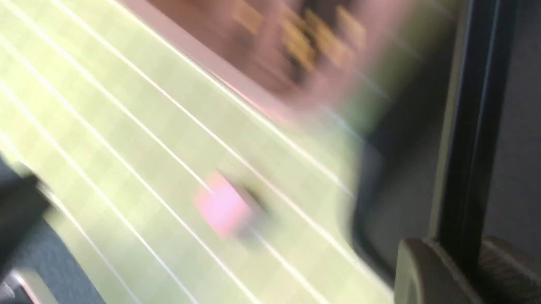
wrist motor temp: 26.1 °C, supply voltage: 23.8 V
Question: What's the range from the camera to point [242, 36]? [m] Roughly is fine.
Answer: about 0.41 metres

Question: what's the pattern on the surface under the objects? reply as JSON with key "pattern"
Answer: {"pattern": "white lines on pale green"}

Question: If I'm looking through this camera, how far away is the spot seen at [475, 97]? [m] Roughly is fine.
Answer: about 0.10 metres

Question: How far does the camera sit from point [449, 53]? [m] Roughly is fine.
Answer: about 0.34 metres

Question: Quick one: depth of point [352, 190]? [m] Roughly is fine.
Answer: about 0.36 metres

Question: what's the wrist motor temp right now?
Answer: The wrist motor is at 26.1 °C.

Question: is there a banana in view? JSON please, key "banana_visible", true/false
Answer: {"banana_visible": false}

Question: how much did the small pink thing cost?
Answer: can't tell from a photo

